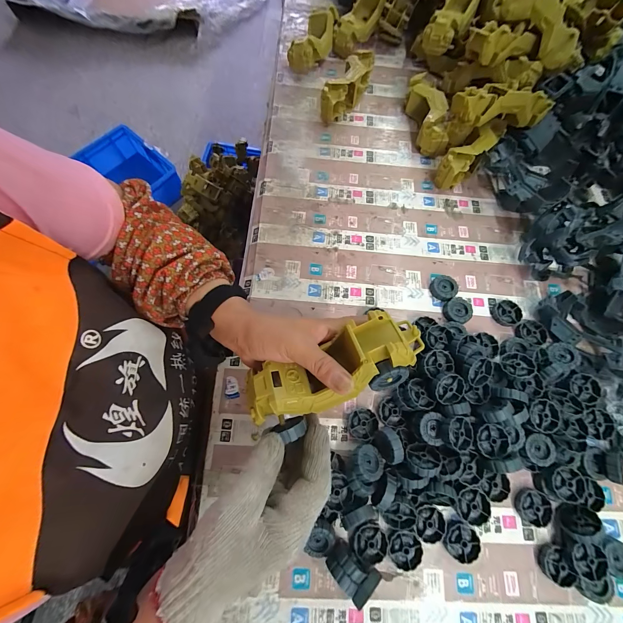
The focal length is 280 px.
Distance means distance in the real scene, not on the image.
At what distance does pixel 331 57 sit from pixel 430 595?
0.948m

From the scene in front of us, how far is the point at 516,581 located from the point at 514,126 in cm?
67.8

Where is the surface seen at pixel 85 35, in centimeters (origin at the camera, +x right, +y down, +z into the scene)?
(-141.4, -173.1, 174.8)

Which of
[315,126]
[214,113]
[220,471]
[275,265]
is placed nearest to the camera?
[220,471]

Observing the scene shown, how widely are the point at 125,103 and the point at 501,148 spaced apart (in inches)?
78.66

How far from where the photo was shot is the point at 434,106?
0.502 metres

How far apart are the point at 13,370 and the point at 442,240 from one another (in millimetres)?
530

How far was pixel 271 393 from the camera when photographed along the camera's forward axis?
0.824ft

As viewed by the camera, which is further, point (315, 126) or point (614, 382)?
point (315, 126)

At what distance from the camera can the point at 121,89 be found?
162.7cm

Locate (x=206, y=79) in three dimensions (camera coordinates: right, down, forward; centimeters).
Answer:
(-63.5, -140.7, 169.3)

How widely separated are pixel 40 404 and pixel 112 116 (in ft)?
6.941

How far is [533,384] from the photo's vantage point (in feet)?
1.199

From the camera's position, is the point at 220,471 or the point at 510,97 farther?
the point at 510,97

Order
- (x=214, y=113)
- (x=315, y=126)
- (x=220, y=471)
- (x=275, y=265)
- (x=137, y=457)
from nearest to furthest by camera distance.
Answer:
(x=137, y=457), (x=220, y=471), (x=275, y=265), (x=315, y=126), (x=214, y=113)

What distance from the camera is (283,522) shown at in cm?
22.2

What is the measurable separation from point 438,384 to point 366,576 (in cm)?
22.1

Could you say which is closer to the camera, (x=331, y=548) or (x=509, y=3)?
(x=331, y=548)

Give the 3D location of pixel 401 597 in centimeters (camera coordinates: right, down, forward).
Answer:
(10.3, 32.6, 31.8)

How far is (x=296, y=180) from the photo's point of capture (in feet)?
1.642

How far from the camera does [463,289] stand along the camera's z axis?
1.438 feet

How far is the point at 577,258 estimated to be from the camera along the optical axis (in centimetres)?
41.5

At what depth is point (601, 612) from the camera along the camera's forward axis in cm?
32.0
